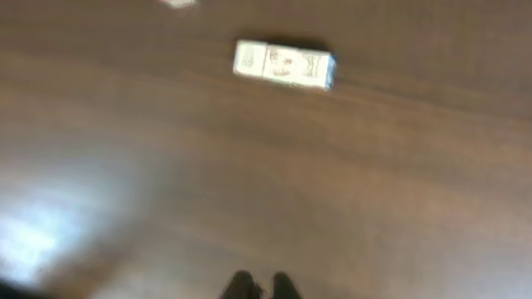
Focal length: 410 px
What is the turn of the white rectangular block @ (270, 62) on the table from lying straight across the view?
13°.
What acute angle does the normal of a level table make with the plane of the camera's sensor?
72°.
